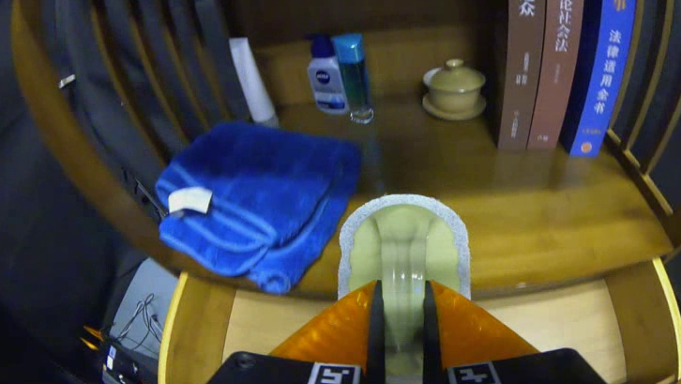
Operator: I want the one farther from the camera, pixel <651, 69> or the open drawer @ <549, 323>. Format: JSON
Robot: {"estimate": "open drawer @ <549, 323>"}
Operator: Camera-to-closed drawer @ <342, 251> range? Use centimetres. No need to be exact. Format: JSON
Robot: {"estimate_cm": null}
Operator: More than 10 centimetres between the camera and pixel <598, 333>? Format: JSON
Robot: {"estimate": true}
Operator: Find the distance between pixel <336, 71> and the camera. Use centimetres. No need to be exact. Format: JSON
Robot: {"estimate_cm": 38}
